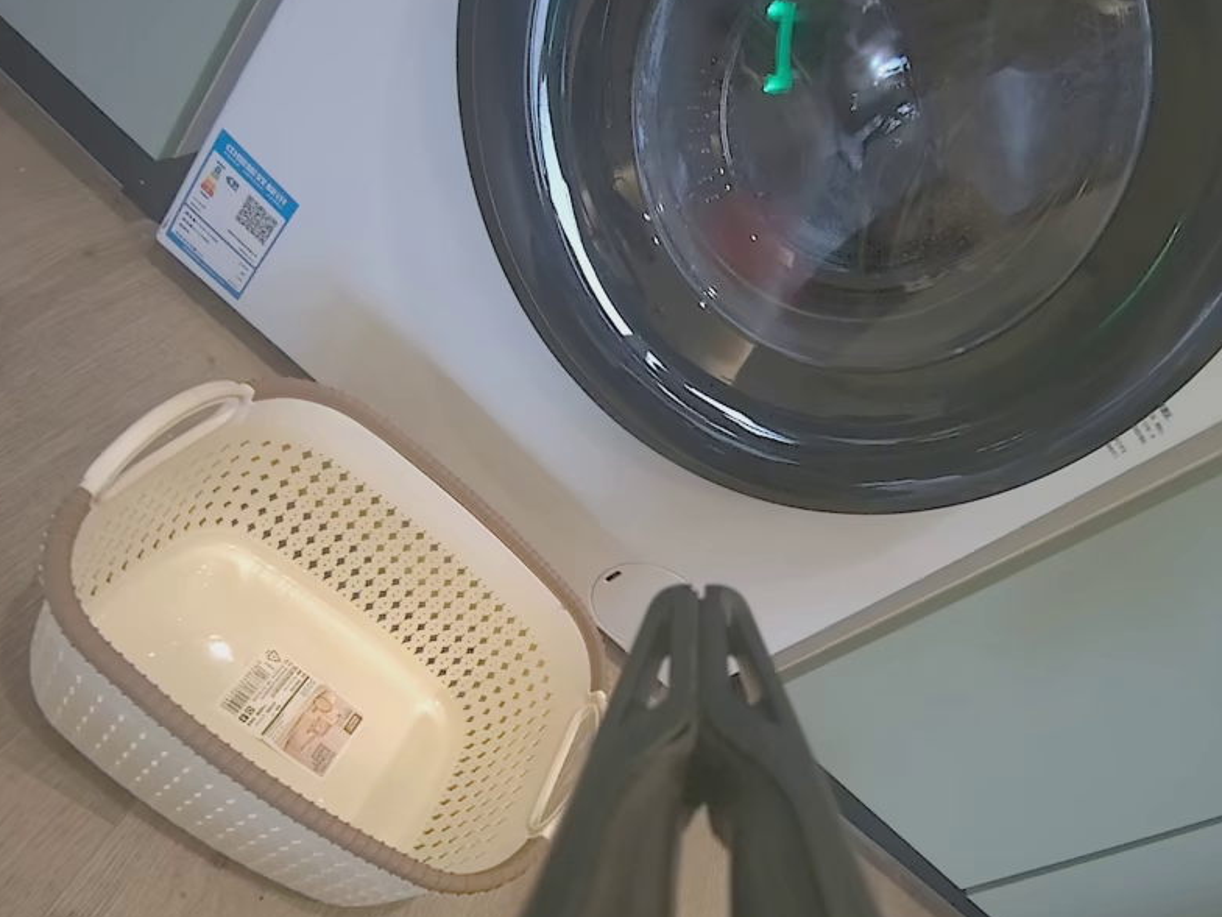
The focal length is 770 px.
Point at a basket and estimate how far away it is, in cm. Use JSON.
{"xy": [320, 666], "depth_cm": 53.4}
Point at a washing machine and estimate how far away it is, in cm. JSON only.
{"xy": [791, 261], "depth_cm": 51.7}
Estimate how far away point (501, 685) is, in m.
0.573
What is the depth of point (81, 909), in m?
0.378
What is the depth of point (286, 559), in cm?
54.6
